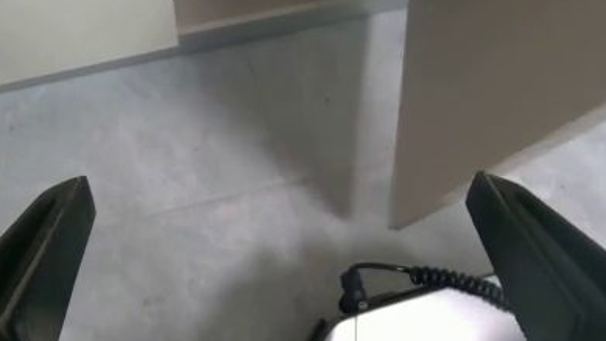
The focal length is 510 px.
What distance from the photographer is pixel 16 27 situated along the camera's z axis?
610 mm

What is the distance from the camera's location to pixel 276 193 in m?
0.87

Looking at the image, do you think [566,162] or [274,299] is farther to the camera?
[566,162]

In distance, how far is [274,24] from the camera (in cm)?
86.7

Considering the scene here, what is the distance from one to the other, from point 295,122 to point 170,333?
16.33 inches

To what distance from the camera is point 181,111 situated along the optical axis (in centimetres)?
87.2

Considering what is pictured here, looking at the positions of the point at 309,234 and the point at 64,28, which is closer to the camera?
the point at 64,28

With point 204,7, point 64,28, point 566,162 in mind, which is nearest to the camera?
point 64,28

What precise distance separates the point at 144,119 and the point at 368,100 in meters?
0.40

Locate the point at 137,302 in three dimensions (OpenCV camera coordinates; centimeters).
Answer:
(-26.3, 21.1, 77.6)

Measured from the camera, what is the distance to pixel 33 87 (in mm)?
829

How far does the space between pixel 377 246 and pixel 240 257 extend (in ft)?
0.76

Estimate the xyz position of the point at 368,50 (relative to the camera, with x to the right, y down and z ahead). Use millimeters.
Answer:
(115, -215, 965)

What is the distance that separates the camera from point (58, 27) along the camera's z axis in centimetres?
63.7

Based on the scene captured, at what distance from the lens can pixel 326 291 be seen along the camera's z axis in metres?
0.83

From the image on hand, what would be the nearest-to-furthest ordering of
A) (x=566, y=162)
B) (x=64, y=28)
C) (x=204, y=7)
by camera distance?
(x=64, y=28) < (x=204, y=7) < (x=566, y=162)

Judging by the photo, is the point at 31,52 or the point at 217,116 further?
the point at 217,116

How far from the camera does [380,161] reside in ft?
3.00

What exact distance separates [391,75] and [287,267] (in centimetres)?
39.7

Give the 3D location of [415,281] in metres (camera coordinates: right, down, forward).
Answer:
(0.130, 0.131, 0.610)

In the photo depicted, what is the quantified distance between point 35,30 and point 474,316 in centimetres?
63.8

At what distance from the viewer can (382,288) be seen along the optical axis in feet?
2.00

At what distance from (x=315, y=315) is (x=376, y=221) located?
0.624ft
